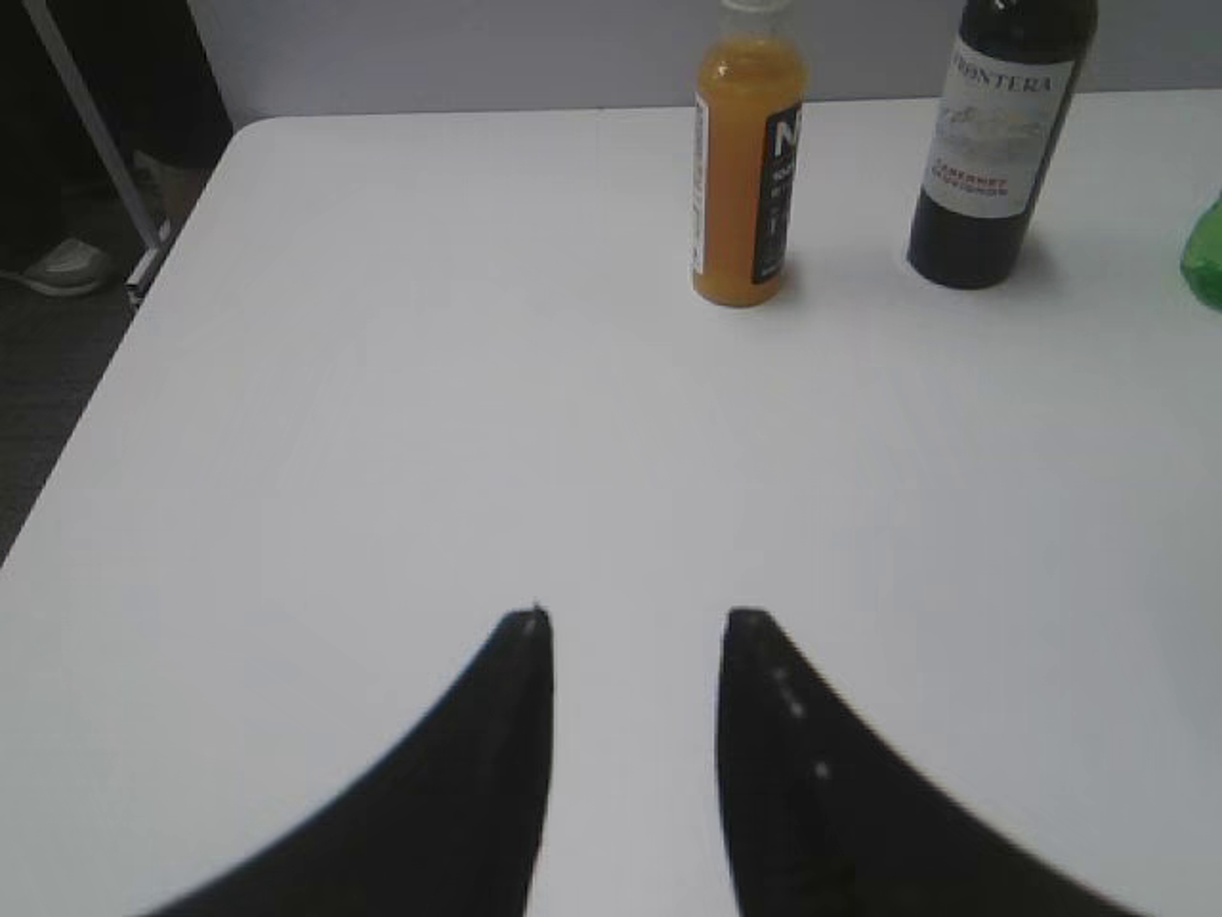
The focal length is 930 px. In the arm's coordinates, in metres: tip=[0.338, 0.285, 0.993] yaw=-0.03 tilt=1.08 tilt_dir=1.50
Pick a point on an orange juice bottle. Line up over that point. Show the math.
Orange juice bottle: at (747, 153)
Spot straight below the gripper: below the image
Gap right in the image ≈ 0.068 m
Gap up in the image ≈ 0.337 m
Image right, in the arm's axes = (cos(yaw), sin(yaw)) = (cos(-0.03), sin(-0.03)) = (1.000, -0.030)
Image up, in the arm's axes = (-sin(yaw), cos(yaw)) = (0.030, 1.000)
Move = gap right × image right + gap up × image up = 0.068 × (1.000, -0.030) + 0.337 × (0.030, 1.000) = (0.078, 0.335) m
Target = tip + move = (0.338, 0.285) + (0.078, 0.335) = (0.416, 0.620) m
Distance to move = √(0.078² + 0.335²) = 0.344 m
Already lined up (within 0.02 m)? 0.344 ≥ 0.02, so no
